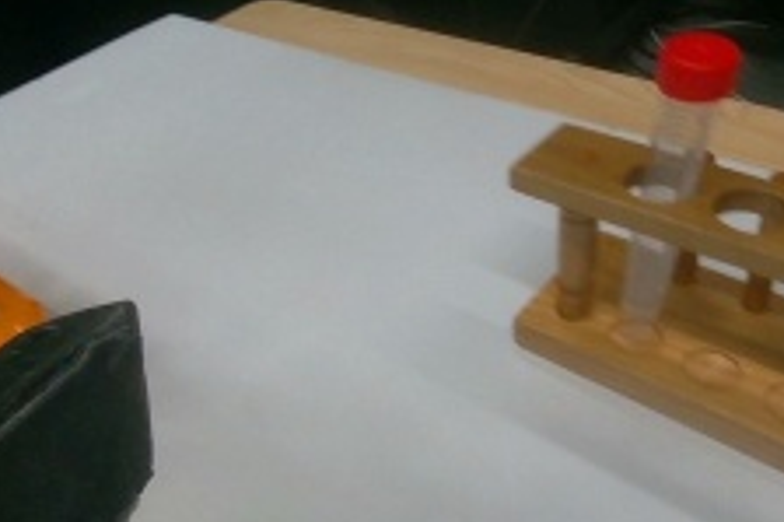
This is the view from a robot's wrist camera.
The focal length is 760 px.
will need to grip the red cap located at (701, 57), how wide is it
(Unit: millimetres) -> The span of the red cap located at (701, 57) from edge to edge is 19 millimetres.
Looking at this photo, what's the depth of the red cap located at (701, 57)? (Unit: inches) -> From the viewpoint of this photo, the red cap located at (701, 57) is 7.9 inches away.
